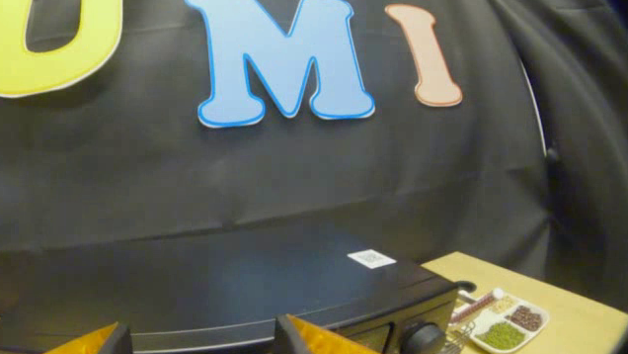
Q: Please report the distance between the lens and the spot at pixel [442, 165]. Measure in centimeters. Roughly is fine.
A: Approximately 74 centimeters
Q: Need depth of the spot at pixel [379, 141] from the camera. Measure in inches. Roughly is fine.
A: Approximately 25 inches
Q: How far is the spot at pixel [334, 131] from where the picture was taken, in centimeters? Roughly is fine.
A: Approximately 59 centimeters
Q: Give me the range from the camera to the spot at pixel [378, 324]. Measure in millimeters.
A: Approximately 190 millimeters
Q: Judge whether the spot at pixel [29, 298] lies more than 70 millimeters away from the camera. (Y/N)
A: Y
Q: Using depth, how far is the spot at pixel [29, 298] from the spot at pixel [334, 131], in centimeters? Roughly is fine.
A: Approximately 55 centimeters
